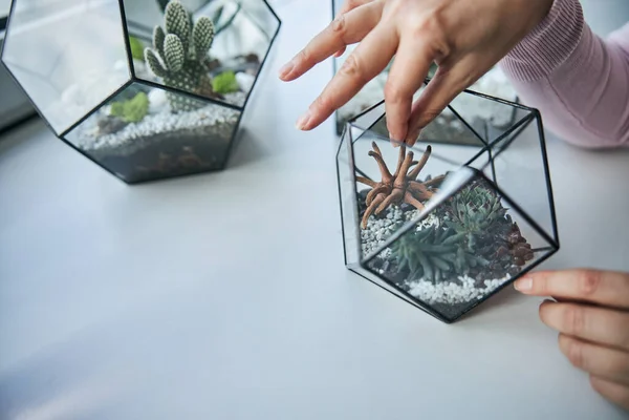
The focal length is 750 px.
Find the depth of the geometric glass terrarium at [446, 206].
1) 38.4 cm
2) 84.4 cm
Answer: 1
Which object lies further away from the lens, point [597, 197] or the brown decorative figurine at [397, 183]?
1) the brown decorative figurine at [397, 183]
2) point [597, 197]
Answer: 2
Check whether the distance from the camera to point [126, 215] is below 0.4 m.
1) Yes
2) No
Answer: 2
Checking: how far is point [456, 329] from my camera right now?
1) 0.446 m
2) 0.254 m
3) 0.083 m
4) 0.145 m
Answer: 1
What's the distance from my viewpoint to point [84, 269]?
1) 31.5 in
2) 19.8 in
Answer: 2
